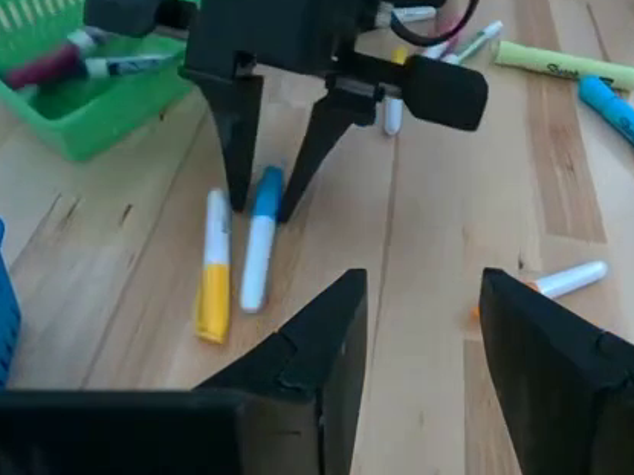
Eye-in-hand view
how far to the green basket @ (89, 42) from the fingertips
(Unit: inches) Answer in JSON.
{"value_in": 11.7}

